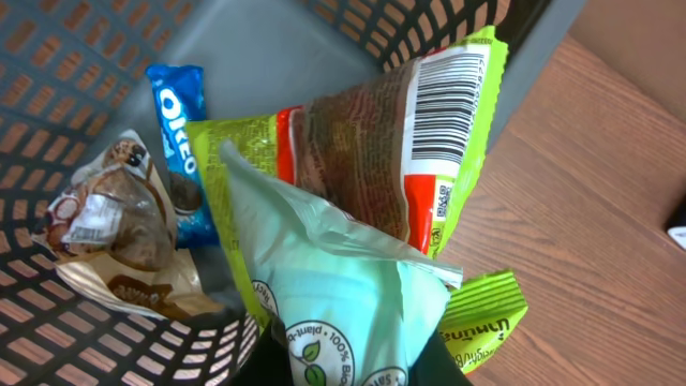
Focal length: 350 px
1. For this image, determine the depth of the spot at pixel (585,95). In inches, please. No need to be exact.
19 inches.
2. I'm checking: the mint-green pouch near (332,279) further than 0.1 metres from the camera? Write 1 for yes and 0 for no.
0
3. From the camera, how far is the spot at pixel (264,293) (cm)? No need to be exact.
7 centimetres.
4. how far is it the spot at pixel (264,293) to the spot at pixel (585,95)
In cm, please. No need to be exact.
57 centimetres.
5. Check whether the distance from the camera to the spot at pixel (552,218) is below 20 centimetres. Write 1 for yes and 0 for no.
0
